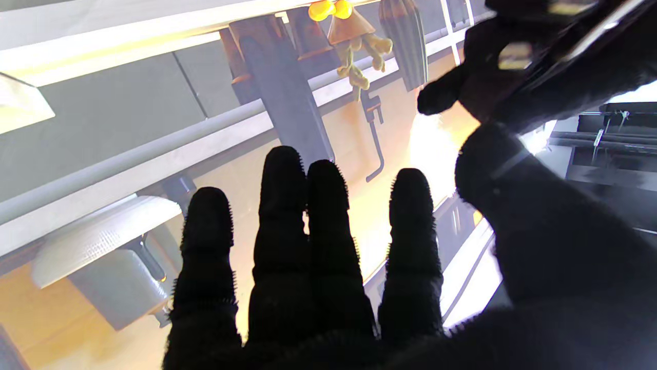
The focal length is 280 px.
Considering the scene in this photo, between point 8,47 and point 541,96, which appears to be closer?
point 541,96

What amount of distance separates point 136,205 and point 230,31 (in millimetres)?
254

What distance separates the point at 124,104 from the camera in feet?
1.032

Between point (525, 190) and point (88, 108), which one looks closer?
point (525, 190)

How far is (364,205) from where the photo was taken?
55.5 cm

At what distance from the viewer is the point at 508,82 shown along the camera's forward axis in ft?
0.506

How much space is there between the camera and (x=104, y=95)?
0.997 feet

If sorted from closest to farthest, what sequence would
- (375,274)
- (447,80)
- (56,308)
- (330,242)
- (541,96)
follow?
(330,242)
(541,96)
(447,80)
(56,308)
(375,274)

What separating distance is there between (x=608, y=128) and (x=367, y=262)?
464.5cm

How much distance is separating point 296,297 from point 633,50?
0.194 metres

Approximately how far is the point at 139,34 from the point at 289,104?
201 millimetres

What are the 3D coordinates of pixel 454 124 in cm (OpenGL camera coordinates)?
(33.0, 15.8, -73.2)

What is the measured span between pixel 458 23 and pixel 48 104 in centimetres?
81.1

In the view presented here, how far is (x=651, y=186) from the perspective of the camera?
2.895 meters

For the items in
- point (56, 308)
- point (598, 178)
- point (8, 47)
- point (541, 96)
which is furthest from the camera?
point (598, 178)

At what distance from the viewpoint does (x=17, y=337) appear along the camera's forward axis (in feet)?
0.900

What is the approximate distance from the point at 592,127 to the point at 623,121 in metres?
0.408

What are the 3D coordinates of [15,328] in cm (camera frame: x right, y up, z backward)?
(-31.4, -14.4, -27.3)

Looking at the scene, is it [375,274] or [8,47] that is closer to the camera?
[8,47]

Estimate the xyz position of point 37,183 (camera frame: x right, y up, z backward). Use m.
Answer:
(-0.291, 0.001, -0.276)

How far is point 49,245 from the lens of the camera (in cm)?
28.5

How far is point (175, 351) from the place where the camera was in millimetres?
84

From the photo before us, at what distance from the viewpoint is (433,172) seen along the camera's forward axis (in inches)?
27.47
